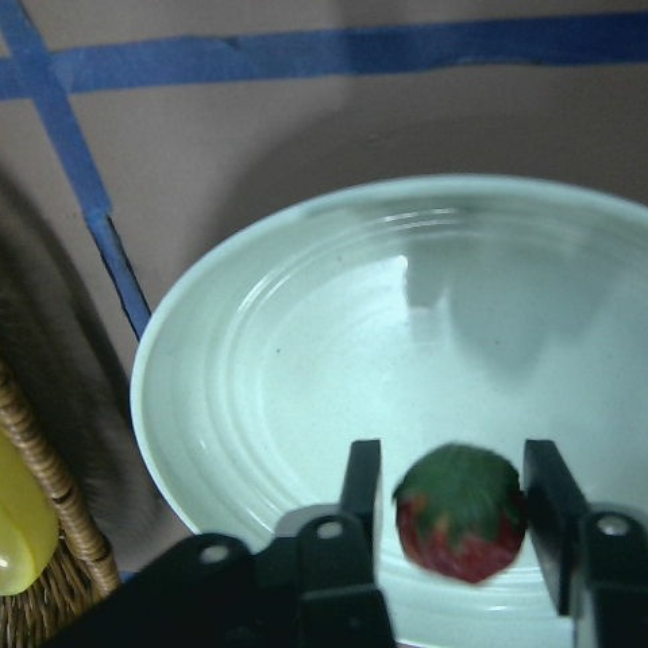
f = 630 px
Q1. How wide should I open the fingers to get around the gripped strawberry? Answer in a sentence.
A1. To grasp the gripped strawberry, the gripper must open about 0.030 m.

